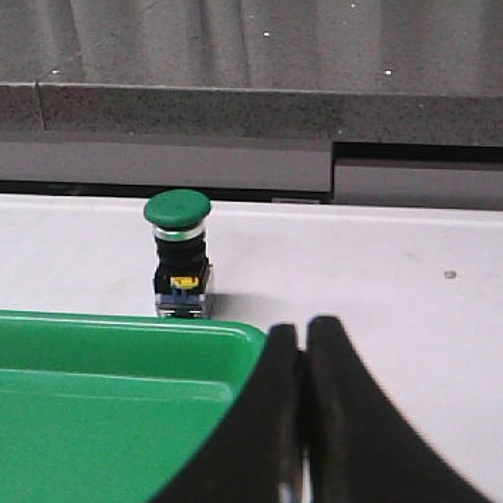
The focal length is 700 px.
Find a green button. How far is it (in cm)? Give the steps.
Pixel: (178, 209)
Opposite edges: (143, 213), (210, 205)
Size in the image = sqrt((210 - 143)^2 + (213 - 205)^2) = 67 px
Actual size: about 3.7 cm
Distance = focal length * actual size / size in the image = 700 * 3.7 / 67 = 38.7 cm
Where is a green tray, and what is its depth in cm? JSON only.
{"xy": [0, 425], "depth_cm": 35.0}
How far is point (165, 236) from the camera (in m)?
0.392
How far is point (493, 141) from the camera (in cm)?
51.0
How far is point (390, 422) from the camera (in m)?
0.081
